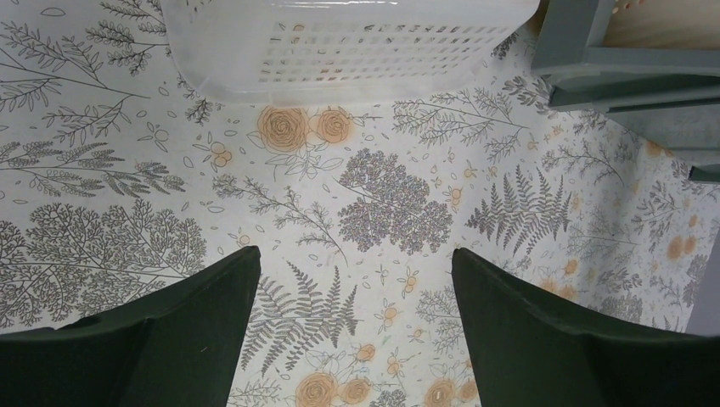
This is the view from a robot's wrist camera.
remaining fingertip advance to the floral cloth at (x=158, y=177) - 9.6 centimetres
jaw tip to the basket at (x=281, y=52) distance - 13.4 centimetres
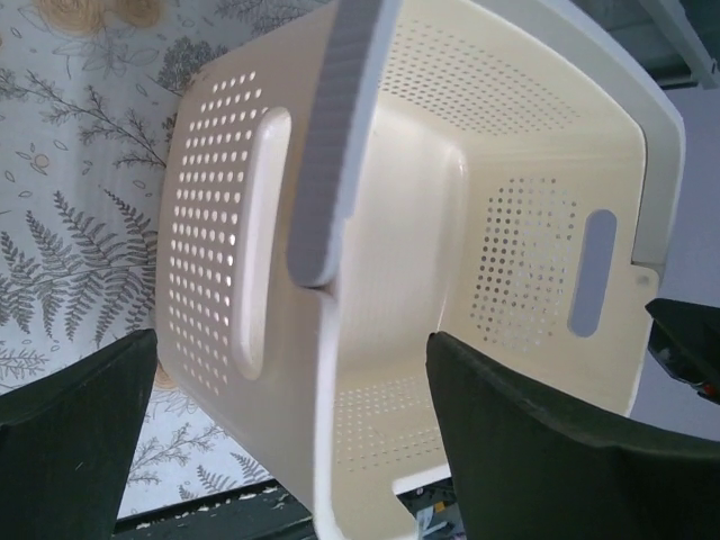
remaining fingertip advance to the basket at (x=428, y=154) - 32.9 centimetres
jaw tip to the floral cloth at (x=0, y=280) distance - 21.3 centimetres
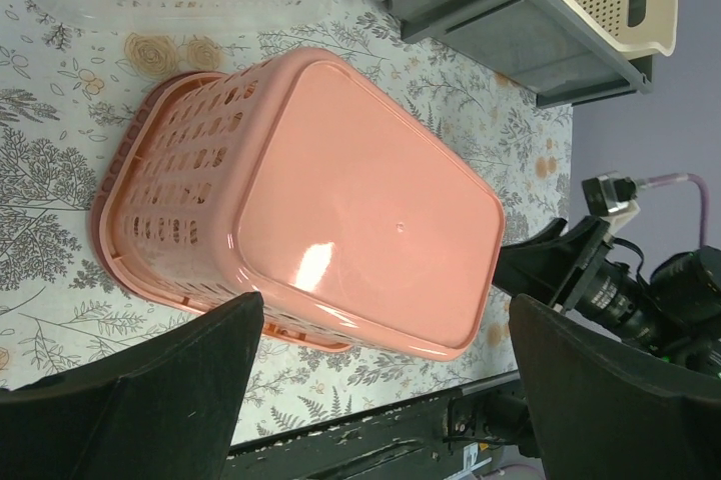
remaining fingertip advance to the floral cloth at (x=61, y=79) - 20.4 centimetres
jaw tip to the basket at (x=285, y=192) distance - 10.5 centimetres
